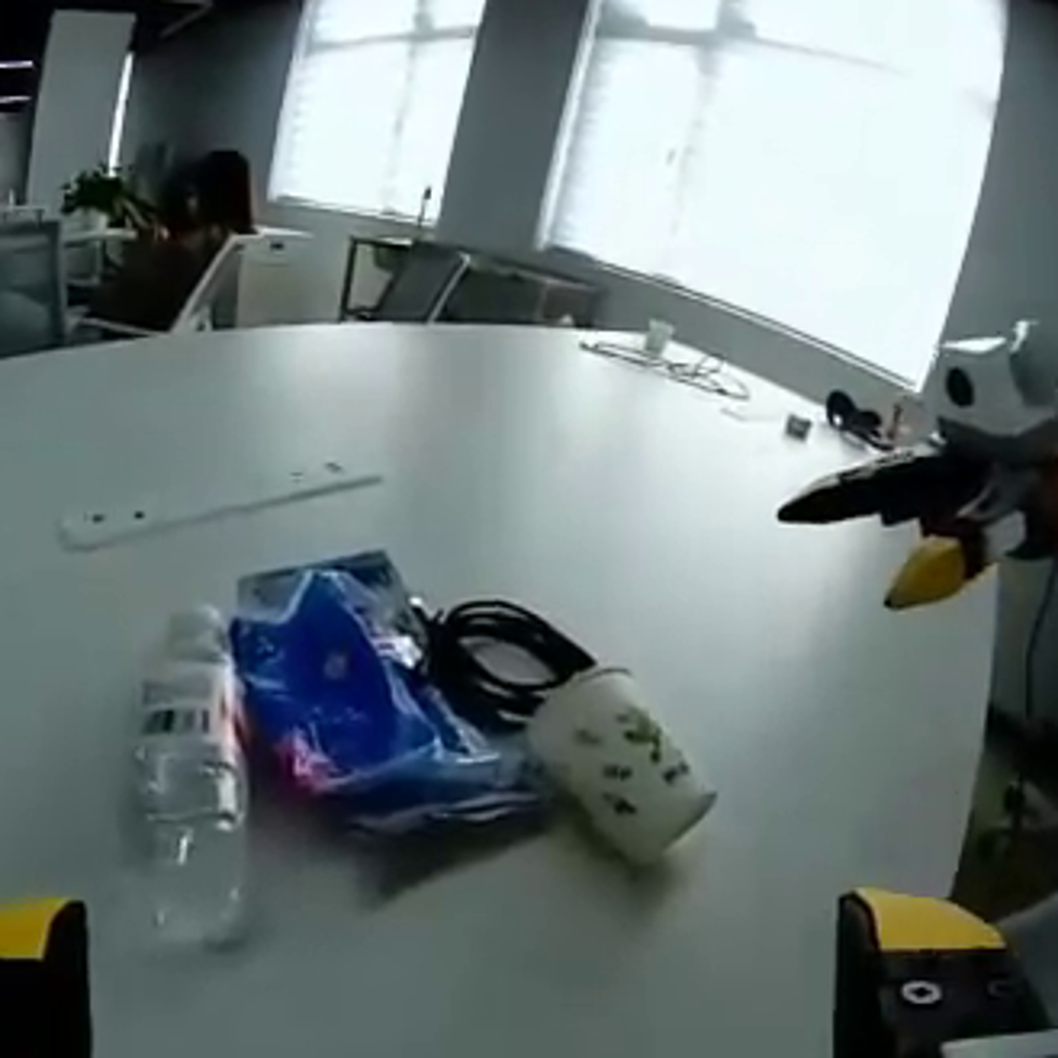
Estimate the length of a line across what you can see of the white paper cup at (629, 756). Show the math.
Real size ≈ 5.1 cm
Endpoints: (578, 799), (662, 729)
Size in pixels = √((662 − 578)² + (799 − 729)²) = 109 px
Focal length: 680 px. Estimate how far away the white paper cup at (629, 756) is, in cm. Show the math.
Distance = focal length × real size / size in pixels = 680 × 5.1 / 109 = 31.8 cm
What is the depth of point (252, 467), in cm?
59.8
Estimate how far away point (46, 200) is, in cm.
404.6
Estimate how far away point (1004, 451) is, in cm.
28.2
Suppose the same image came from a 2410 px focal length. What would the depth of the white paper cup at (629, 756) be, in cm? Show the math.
Distance = focal length × real size / size in pixels = 2410 × 5.1 / 109 = 112.8 cm
